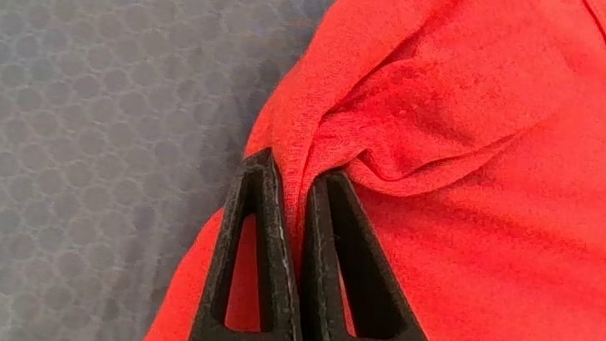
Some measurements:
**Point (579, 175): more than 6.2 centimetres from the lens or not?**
Yes

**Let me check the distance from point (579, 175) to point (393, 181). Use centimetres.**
Roughly 5.3 centimetres

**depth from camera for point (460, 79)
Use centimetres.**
Roughly 14.0 centimetres

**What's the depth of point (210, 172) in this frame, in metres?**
Roughly 0.142 metres

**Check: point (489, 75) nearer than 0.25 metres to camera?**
Yes

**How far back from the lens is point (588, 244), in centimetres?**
Roughly 15.3 centimetres

